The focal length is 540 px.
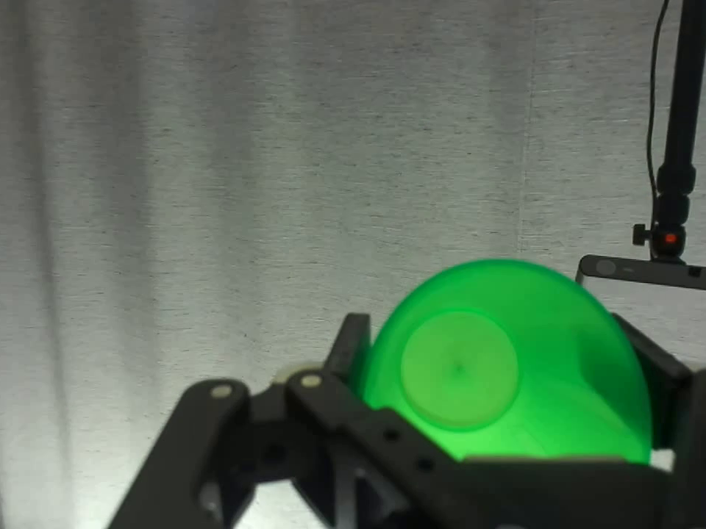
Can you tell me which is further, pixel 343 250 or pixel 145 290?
pixel 145 290

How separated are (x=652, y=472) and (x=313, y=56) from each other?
1156 millimetres

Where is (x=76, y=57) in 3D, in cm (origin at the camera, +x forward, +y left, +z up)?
(137.9, 69.0, 51.7)

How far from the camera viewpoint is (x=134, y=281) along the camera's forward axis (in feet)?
4.84

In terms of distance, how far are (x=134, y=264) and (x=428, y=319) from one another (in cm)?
144.8

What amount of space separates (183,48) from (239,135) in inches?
9.33

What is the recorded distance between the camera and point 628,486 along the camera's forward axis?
87 millimetres

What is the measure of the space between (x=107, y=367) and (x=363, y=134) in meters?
1.03

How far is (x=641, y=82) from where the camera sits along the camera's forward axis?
91.4 cm

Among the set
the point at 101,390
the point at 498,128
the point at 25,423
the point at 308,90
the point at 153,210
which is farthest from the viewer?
the point at 25,423

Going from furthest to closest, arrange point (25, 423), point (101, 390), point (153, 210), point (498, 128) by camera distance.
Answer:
point (25, 423), point (101, 390), point (153, 210), point (498, 128)

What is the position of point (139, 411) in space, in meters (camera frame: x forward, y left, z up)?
(1.571, 0.611, -0.421)

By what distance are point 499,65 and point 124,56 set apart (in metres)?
0.89

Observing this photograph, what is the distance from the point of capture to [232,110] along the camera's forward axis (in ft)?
4.09

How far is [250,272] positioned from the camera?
4.348 ft

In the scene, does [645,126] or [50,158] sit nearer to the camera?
[645,126]

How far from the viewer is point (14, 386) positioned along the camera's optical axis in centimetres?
173.2

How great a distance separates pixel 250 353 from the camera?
1.38 meters

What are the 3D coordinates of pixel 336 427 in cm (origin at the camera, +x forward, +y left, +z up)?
(10.2, 0.3, -3.1)

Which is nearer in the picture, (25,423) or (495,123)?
(495,123)

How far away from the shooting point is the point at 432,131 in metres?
1.07

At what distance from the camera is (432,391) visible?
0.14 m

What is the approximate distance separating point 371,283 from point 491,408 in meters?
1.06
